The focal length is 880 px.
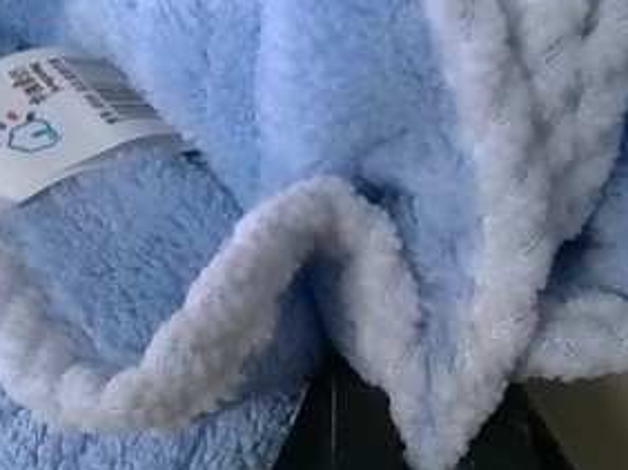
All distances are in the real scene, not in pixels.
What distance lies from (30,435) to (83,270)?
0.020 m

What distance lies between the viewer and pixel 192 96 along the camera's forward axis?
4.20 inches

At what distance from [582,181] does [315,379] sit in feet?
0.123

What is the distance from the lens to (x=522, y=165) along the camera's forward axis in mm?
90

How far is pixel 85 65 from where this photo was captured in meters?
0.116

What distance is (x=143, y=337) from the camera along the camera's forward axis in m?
0.097

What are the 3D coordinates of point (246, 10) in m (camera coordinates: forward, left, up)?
(0.103, 0.008, 0.026)

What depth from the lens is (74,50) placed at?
4.66 inches

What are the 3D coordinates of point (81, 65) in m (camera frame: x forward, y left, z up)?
(0.116, 0.030, 0.022)

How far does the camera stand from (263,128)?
3.96 inches

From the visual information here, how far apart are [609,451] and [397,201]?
5.5cm

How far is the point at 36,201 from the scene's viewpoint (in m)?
0.104

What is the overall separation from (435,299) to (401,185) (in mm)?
13

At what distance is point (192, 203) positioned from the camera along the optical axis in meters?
0.105

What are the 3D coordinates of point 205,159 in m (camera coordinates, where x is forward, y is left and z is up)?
(0.108, 0.013, 0.009)

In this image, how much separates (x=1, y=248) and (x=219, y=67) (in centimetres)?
3.2

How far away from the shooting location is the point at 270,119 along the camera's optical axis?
99 mm
